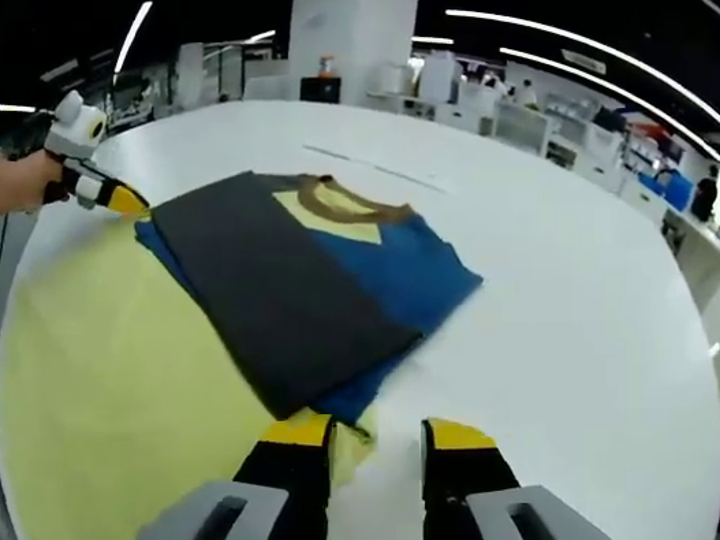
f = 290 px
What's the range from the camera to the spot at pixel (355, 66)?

From where the picture was taken, the spot at pixel (355, 66) is about 233.0 cm away.

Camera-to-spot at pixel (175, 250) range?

The spot at pixel (175, 250) lies at roughly 21.0 cm from the camera.

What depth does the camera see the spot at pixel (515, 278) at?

The distance from the camera to the spot at pixel (515, 278) is 22.2 cm.

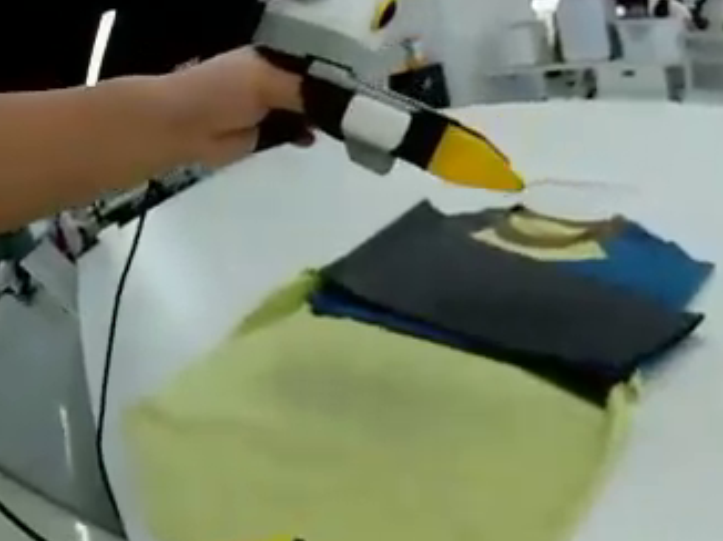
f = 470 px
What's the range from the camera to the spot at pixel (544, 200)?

From where the picture was taken, the spot at pixel (544, 200) is about 49.4 cm away.

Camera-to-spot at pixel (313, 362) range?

The spot at pixel (313, 362) lies at roughly 35.2 cm from the camera.

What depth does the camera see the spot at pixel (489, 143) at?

The distance from the camera to the spot at pixel (489, 143) is 25.6 cm.

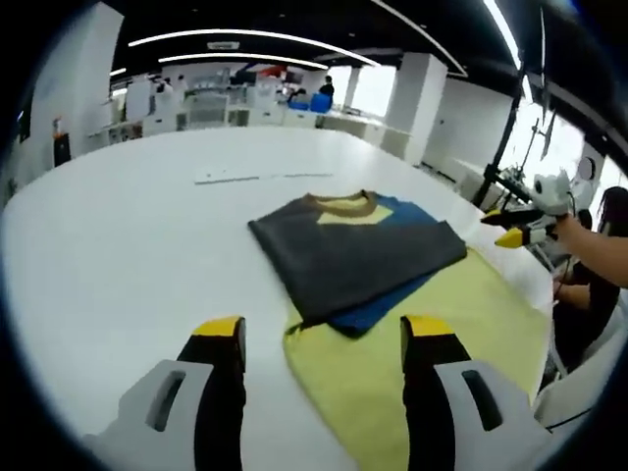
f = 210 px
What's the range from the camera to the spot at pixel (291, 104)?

From where the picture was taken, the spot at pixel (291, 104) is about 235.1 cm away.

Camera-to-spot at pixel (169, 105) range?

The spot at pixel (169, 105) lies at roughly 137.7 cm from the camera.

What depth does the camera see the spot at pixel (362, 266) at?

The distance from the camera to the spot at pixel (362, 266) is 22.9 cm.

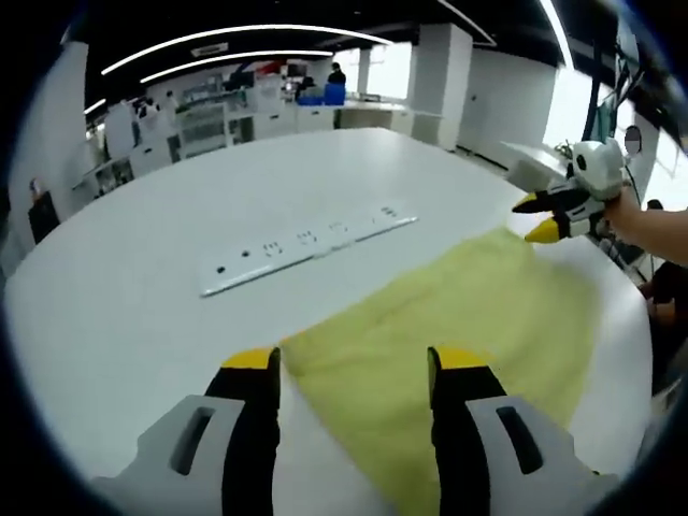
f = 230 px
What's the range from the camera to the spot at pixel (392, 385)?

From where the picture was taken, the spot at pixel (392, 385) is about 14.1 cm away.

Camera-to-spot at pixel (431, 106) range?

The spot at pixel (431, 106) lies at roughly 330.2 cm from the camera.

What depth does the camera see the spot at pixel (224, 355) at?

The distance from the camera to the spot at pixel (224, 355) is 14.8 cm.

